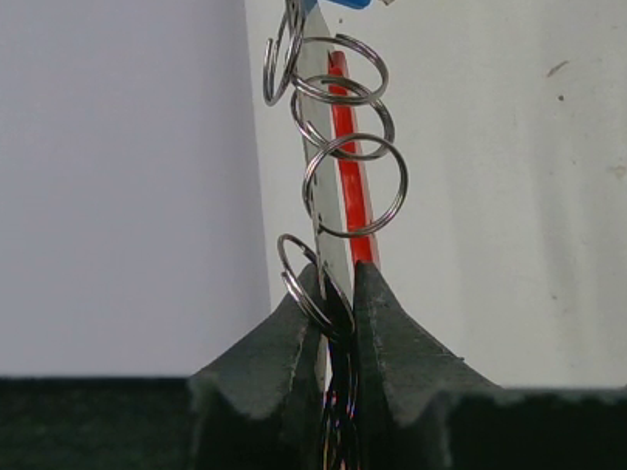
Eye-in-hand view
> how far is point (493, 313) from point (435, 175) in real life
Use inches. Use a full sentence.
The distance of point (435, 175) from point (493, 313) is about 4.1 inches.
> What's the as-the-crow-flies distance from point (222, 289) to point (98, 277), in inches? Use a full sentence.
Point (222, 289) and point (98, 277) are 5.5 inches apart.
> What depth does the camera see point (435, 175) at, in inches? Use a full sentence.
Along the camera's viewing axis, point (435, 175) is 16.7 inches out.
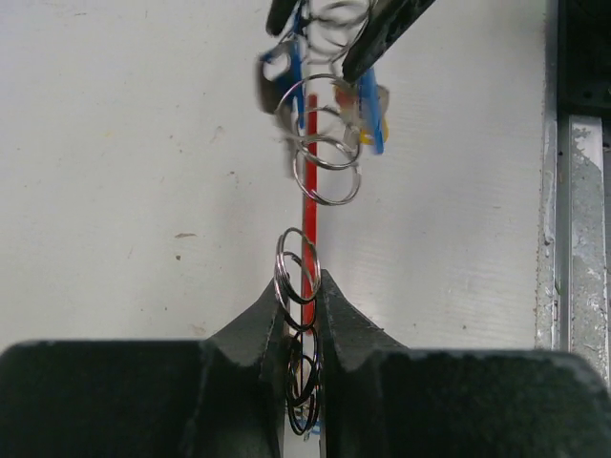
> how far is point (575, 166) from point (136, 184) in real life
Use inches. Use a full sentence.
The distance of point (136, 184) from point (575, 166) is about 12.4 inches.
> What's the as-the-crow-flies distance from point (183, 18) to point (440, 160), in inches? Use a full sentence.
Point (183, 18) and point (440, 160) are 10.4 inches apart.
> What depth does the camera see point (575, 166) at, in inches? Use a full sentence.
Along the camera's viewing axis, point (575, 166) is 10.0 inches out.
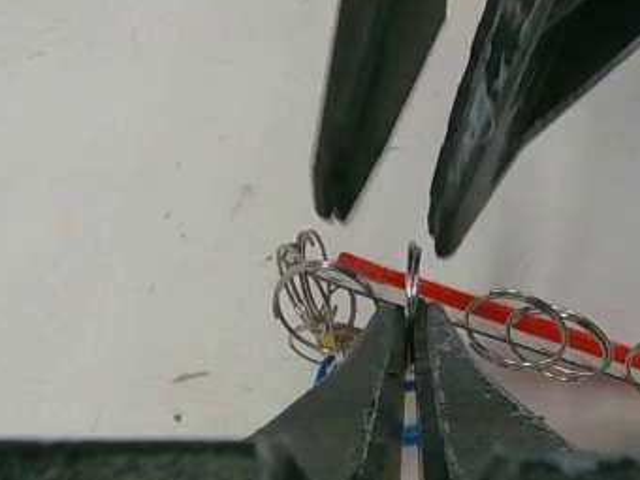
> how far is point (341, 245) from point (270, 181) in real life
Use inches. Use a full sentence.
The distance of point (270, 181) from point (341, 245) is about 2.1 inches.
> What's the as-the-crow-flies distance from point (136, 115) to point (236, 113), in inches? Use a full sentence.
Point (136, 115) and point (236, 113) are 2.4 inches apart.
> What depth does the camera see point (249, 202) at, in inches? Use a full sentence.
Along the camera's viewing axis, point (249, 202) is 13.3 inches out.
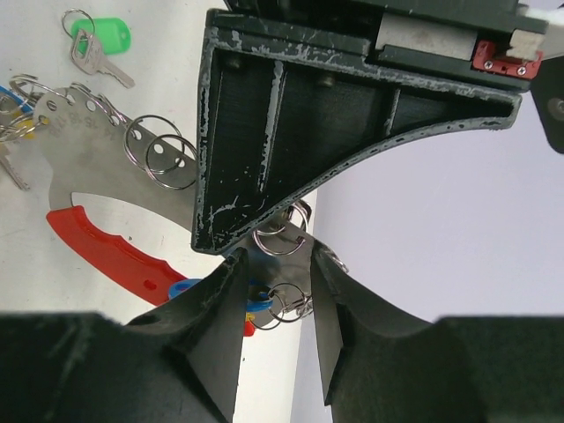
> how far is point (233, 307) from point (154, 77) in real life
Use inches. Use a full sentence.
The distance of point (154, 77) from point (233, 307) is about 9.8 inches.
> What's the as-the-crow-flies distance from point (389, 272) to point (308, 30), in inches? Use a full sentence.
Point (389, 272) and point (308, 30) are 24.4 inches apart.
> What depth does the camera see point (308, 30) at, in inches? Use a full sentence.
Along the camera's viewing axis, point (308, 30) is 3.9 inches out.
